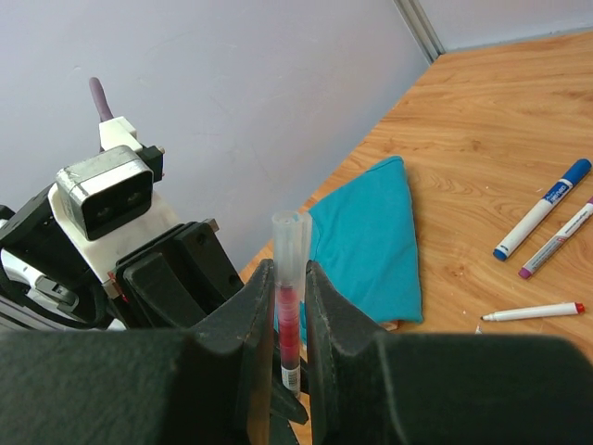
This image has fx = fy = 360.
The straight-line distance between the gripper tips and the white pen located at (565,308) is 0.305 metres.
